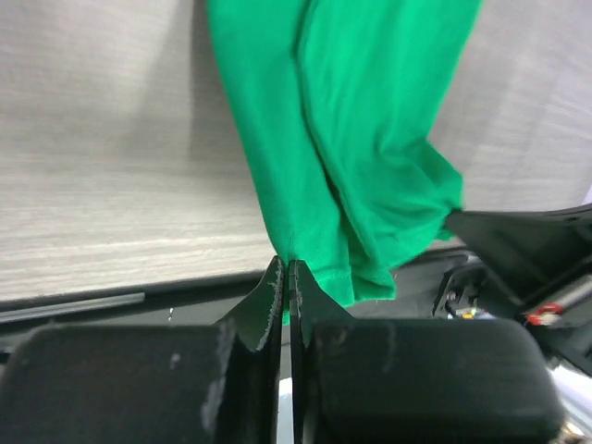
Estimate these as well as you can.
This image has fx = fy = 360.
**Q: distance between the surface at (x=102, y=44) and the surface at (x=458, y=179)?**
Roughly 24.4 cm.

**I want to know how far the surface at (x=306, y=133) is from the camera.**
Close to 23.2 cm.

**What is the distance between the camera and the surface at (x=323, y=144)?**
It's roughly 23.6 cm from the lens.

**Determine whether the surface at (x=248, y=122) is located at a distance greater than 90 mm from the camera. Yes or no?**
yes

